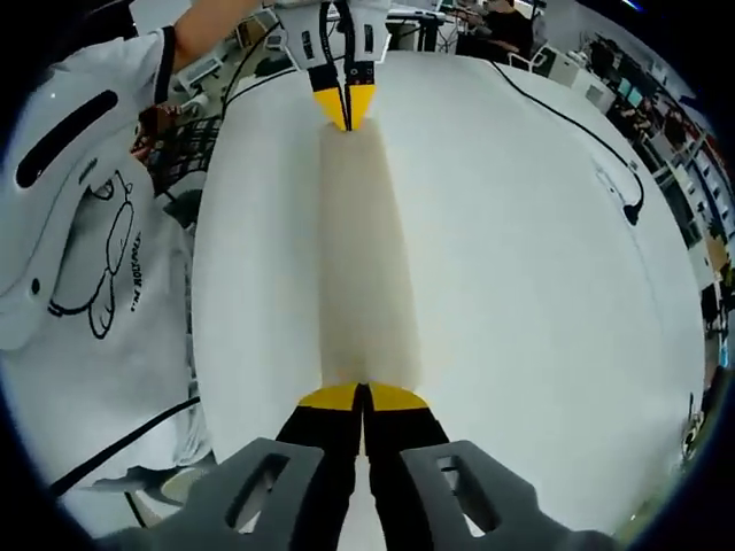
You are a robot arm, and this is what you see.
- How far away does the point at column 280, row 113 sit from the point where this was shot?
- 26.3 centimeters
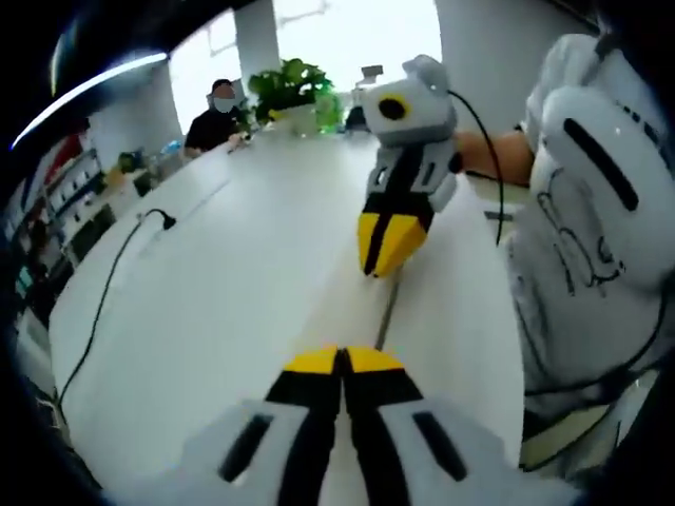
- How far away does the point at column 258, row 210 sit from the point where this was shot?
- 35.5 centimeters
